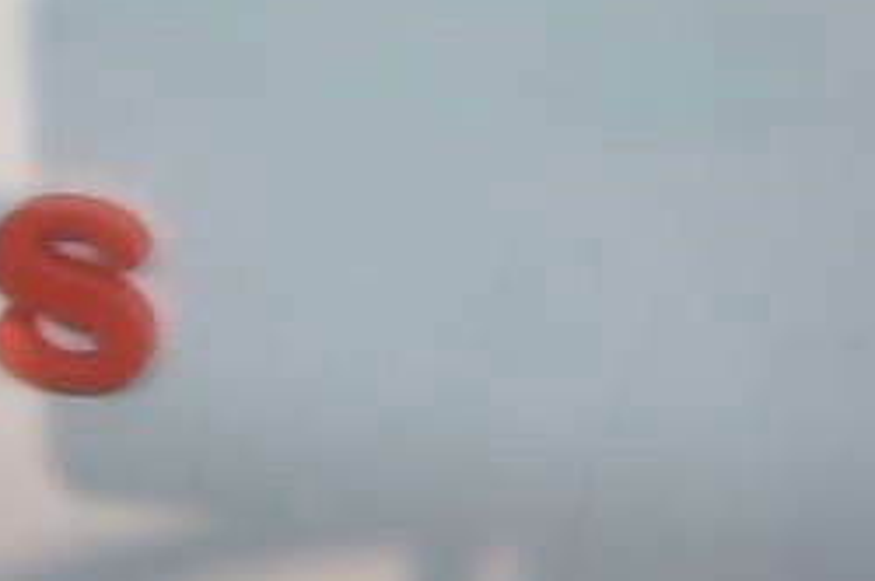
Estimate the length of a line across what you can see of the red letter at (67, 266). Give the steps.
Real size ≈ 2.4 cm
Opposite edges: (62, 196), (77, 391)
Apparent size = sqrt((77 - 62)^2 + (391 - 196)^2) = 196 px
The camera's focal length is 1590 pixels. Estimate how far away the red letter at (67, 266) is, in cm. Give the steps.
Depth = focal length * real size / apparent size = 1590 * 2.4 / 196 = 19.5 cm
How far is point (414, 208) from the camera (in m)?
0.185
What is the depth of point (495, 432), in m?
0.192
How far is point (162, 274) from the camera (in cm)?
19.0
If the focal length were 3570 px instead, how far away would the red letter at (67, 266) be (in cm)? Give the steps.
Depth = focal length * real size / apparent size = 3570 * 2.4 / 196 = 43.7 cm
